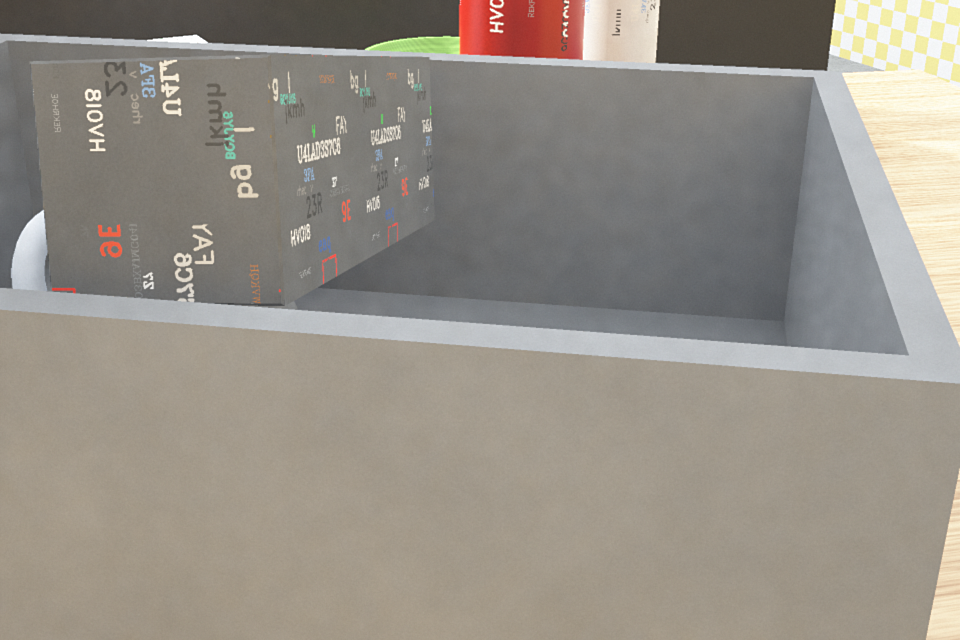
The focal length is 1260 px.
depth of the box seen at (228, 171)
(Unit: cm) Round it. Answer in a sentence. The box seen at (228, 171) is at a depth of 34 centimeters.
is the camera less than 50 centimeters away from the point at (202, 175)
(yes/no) yes
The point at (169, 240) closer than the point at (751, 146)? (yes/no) yes
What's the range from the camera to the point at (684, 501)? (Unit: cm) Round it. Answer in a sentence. Looking through the camera, the point at (684, 501) is about 31 centimeters away.
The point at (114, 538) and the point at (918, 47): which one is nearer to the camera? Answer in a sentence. Comparing how far the point at (114, 538) and the point at (918, 47) are from the camera, the nearer is the point at (114, 538).
